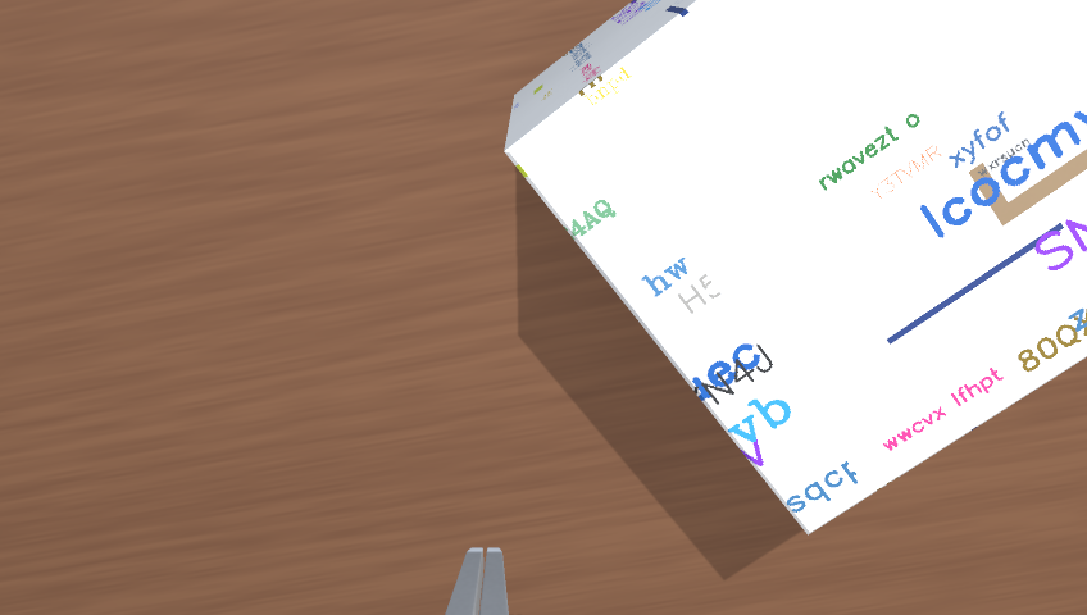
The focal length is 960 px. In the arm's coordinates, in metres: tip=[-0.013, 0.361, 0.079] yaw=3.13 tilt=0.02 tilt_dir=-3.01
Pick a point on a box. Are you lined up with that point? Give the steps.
Box: at (831, 214)
Spot straight below the gripper: (509, 273)
Gap right in the picture ≈ 0.066 m
Gap up in the picture ≈ 0.042 m
Picture right, in the arm's axes = (cos(yaw), sin(yaw)) = (cos(3.13), sin(3.13)) = (-1.000, 0.012)
Picture up, in the arm's axes = (-sin(yaw), cos(yaw)) = (-0.012, -1.000)
Move = gap right × picture right + gap up × picture up = 0.066 × (-1.000, 0.012) + 0.042 × (-0.012, -1.000) = (-0.067, -0.041) m
Target = tip + move = (-0.013, 0.361) + (-0.067, -0.041) = (-0.080, 0.320) m
Length of the move = √((-0.067)² + (-0.041)²) = 0.079 m
Lined up (within 0.02 m)? 0.079 ≥ 0.02, so no
